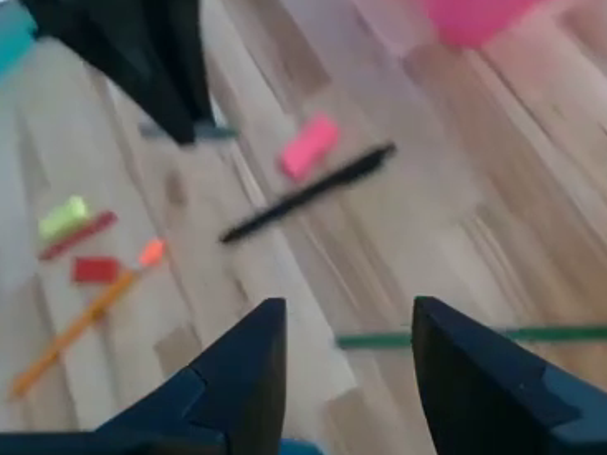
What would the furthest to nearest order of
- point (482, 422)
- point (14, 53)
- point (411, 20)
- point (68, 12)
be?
point (14, 53) > point (411, 20) > point (68, 12) > point (482, 422)

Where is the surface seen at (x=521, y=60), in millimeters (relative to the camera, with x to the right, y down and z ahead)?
(138, -105, 338)

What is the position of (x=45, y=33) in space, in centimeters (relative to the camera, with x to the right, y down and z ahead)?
(-10.2, -7.7, 21.2)

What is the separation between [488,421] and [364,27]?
36.2 cm

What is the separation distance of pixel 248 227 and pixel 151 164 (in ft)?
0.376

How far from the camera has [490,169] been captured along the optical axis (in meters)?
0.331

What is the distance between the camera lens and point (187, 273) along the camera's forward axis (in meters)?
0.407

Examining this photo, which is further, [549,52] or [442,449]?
[549,52]

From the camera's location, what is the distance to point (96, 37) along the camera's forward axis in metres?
0.209

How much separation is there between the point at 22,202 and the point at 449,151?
39.2 centimetres

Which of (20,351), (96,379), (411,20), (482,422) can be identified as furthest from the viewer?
(20,351)

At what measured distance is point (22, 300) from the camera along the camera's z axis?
1.558 ft

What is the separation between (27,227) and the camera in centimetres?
49.3

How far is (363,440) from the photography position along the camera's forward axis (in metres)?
0.326

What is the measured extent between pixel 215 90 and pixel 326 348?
0.225 meters

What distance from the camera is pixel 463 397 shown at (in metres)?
0.080

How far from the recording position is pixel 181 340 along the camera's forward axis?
39.6cm

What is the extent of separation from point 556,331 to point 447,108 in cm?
15.3

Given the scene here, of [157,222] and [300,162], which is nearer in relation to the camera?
[300,162]

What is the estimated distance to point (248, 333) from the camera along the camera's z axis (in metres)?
0.088

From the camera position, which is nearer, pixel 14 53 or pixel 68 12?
pixel 68 12

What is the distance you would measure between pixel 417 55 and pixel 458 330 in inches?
12.41

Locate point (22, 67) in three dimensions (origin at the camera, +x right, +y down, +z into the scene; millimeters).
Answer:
(-290, -166, 552)
